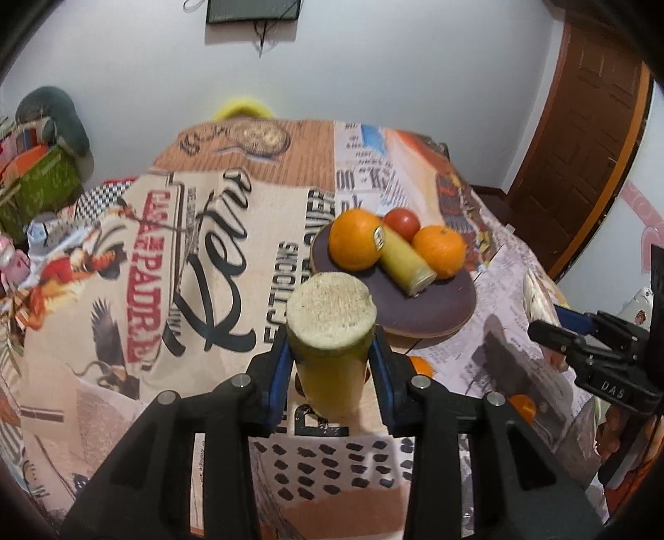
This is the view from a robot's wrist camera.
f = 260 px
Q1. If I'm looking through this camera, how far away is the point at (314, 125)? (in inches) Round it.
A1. 21 inches

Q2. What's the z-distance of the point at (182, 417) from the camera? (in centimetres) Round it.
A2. 6 centimetres

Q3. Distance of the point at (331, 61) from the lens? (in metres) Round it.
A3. 0.91 metres

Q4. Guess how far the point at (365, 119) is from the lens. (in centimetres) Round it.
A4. 119 centimetres

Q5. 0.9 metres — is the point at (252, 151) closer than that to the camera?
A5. yep

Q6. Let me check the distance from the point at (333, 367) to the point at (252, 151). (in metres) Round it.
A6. 0.40 metres

